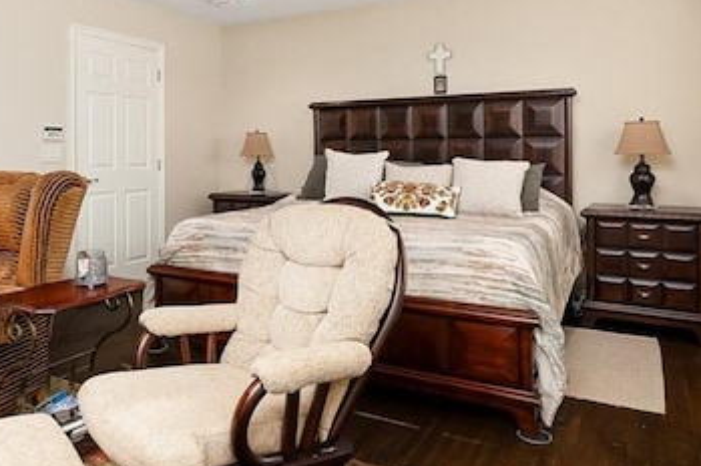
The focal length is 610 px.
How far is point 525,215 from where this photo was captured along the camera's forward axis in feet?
13.1

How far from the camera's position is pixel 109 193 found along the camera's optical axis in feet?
15.4

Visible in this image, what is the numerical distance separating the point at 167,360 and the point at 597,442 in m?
2.18

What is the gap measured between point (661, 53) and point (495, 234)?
7.73 feet

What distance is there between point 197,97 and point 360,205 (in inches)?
160

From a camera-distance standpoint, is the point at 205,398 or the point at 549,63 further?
the point at 549,63

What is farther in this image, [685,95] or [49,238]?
[685,95]

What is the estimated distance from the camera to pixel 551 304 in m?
3.07

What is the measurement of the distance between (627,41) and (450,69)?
125 cm

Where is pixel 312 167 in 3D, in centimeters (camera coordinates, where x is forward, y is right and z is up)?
(520, -34, 57)

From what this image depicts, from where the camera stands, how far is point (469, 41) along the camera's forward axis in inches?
196

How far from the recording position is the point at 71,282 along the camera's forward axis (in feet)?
8.25

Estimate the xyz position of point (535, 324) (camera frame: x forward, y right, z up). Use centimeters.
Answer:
(271, 74, -36)

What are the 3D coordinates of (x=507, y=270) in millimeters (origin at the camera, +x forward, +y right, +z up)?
(2799, 660, -147)

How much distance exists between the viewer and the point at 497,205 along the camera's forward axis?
4054 millimetres

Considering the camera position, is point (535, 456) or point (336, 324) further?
point (535, 456)

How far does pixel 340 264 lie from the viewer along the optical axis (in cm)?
202

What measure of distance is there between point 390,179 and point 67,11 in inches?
107

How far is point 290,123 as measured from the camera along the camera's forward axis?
225 inches

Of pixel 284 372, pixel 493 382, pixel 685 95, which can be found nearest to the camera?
pixel 284 372

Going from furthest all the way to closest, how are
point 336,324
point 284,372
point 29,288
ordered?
point 29,288 → point 336,324 → point 284,372

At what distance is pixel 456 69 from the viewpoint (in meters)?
5.03

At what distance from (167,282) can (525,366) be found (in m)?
1.96
